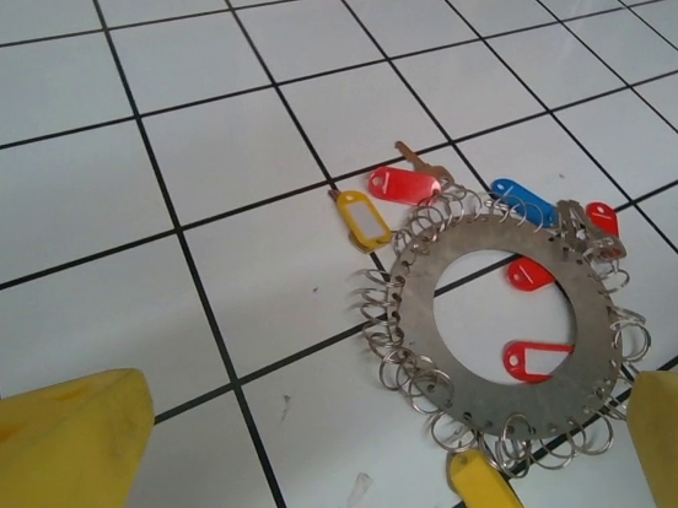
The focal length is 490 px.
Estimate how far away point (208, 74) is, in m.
0.365
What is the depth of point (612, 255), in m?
0.321
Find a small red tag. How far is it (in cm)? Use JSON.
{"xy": [600, 212], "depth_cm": 34.5}
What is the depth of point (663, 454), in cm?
8.4
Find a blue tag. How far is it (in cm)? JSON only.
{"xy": [542, 214], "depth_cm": 33.1}
